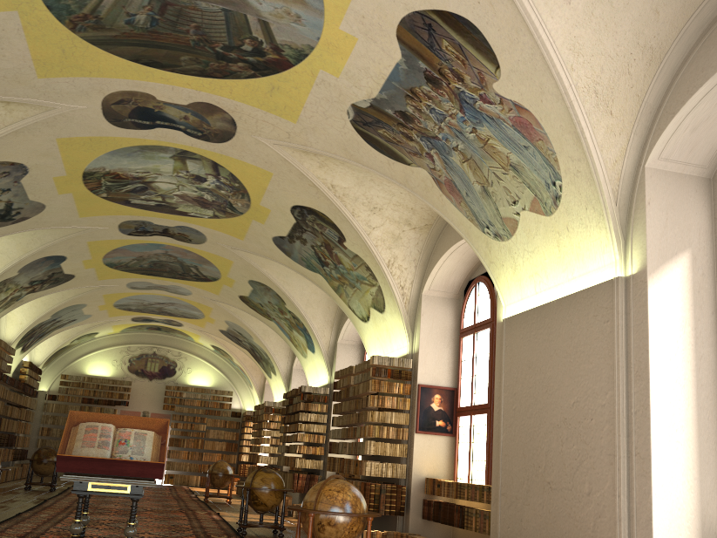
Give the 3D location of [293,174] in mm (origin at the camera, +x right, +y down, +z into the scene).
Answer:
(-1303, -1875, 15362)

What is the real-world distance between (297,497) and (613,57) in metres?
24.9

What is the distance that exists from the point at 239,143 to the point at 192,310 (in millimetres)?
18719

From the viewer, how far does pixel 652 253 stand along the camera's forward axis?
8904mm

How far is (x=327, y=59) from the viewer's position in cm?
1110

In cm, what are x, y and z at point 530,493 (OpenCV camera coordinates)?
(235, 305, 1058)

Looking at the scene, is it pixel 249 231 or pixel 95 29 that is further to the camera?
pixel 249 231

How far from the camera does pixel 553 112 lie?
30.2 ft

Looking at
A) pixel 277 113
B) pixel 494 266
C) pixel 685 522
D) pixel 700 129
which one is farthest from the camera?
pixel 277 113

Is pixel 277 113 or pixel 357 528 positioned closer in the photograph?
pixel 357 528

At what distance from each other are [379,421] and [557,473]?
20.1 feet

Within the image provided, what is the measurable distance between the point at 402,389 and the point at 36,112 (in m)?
8.77

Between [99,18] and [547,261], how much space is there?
7.18 metres

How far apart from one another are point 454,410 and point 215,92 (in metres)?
8.01

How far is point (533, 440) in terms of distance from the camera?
35.1ft

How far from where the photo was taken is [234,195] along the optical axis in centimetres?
1765

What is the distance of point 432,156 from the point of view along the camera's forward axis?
11876mm

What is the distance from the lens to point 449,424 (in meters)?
16.1

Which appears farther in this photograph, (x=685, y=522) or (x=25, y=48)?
(x=25, y=48)

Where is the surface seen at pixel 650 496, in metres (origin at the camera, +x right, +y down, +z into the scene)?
(3.09, 2.41, 8.24)

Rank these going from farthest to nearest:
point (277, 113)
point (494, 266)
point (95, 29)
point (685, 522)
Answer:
point (277, 113) > point (494, 266) > point (95, 29) > point (685, 522)

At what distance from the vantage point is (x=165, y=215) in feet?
65.8

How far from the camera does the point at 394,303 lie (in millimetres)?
16794
